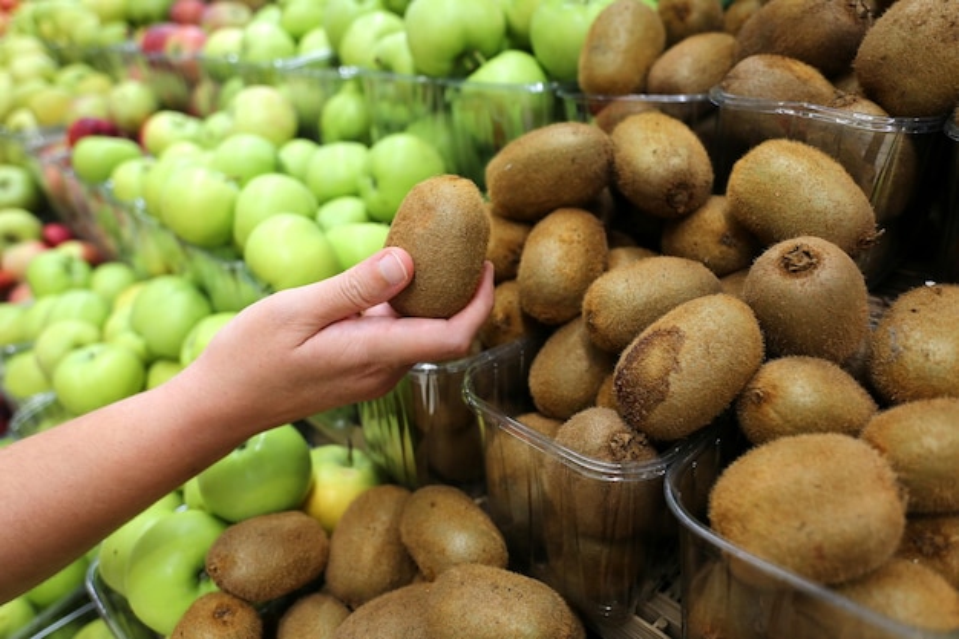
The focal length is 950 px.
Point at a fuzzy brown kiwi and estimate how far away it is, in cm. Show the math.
Pixel: (812, 506)
Endpoints: (710, 492), (904, 518)
Span in the image = √((904 − 710)² + (518 − 492)²) = 196 px
True span ≈ 6.9 cm
Distance = focal length × true span ÷ span in the image = 950 × 6.9 ÷ 196 = 33.4 cm
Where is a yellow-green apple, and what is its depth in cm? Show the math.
Pixel: (259, 475)
Endpoints: (204, 503), (308, 451)
Span in the image = √((308 − 204)² + (503 − 451)²) = 116 px
True span ≈ 6.4 cm
Distance = focal length × true span ÷ span in the image = 950 × 6.4 ÷ 116 = 52.4 cm
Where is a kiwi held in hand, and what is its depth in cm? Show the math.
Pixel: (440, 245)
Endpoints: (432, 316), (449, 175)
Span in the image = √((449 − 432)² + (316 − 175)²) = 142 px
True span ≈ 6.6 cm
Distance = focal length × true span ÷ span in the image = 950 × 6.6 ÷ 142 = 44.2 cm
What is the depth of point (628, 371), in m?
0.397
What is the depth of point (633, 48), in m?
0.549
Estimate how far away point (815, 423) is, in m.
0.370
